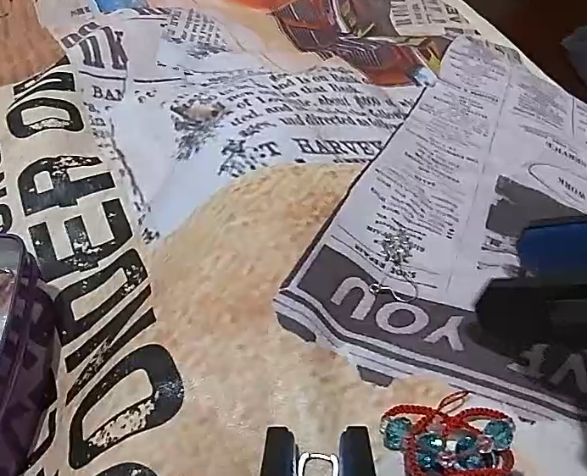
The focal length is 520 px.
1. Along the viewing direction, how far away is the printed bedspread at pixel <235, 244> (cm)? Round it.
16 cm
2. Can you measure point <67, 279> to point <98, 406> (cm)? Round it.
8 cm
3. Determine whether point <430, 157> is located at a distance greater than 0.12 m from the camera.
yes
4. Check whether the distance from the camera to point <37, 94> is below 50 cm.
yes
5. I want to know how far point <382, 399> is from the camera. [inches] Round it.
5 in
